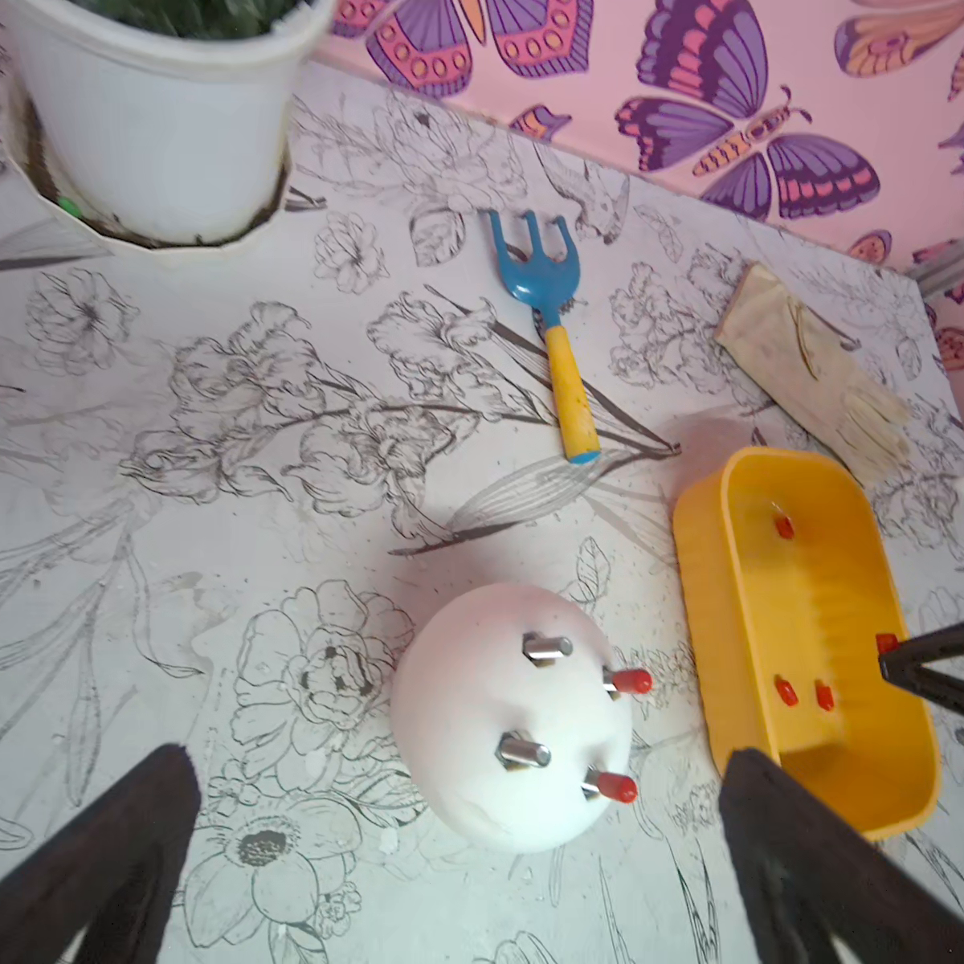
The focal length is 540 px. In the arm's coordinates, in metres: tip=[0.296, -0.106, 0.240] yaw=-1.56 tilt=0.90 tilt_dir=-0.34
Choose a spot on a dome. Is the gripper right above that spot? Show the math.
Dome: pixel (468, 693)
Spot straight below the gripper: (296, 720)
Gap right in the picture ≈ 0.061 m
Gap up in the picture ≈ 0.012 m
Picture right, in the arm's axes = (cos(yaw), sin(yaw)) = (cos(-1.56), sin(-1.56)) = (0.011, -1.000)
Picture up, in the arm's axes = (-sin(yaw), cos(yaw)) = (1.000, 0.011)
Move = gap right · picture right + gap up · picture up = 0.061 · (0.011, -1.000) + 0.012 · (1.000, 0.011) = (0.013, -0.061) m
New position = tip + move = (0.296, -0.106) + (0.013, -0.061) = (0.309, -0.167) m
Length of the move = √(0.013² + (-0.061)²) = 0.062 m
Lined up (within 0.02 m)? 0.062 ≥ 0.02, so no
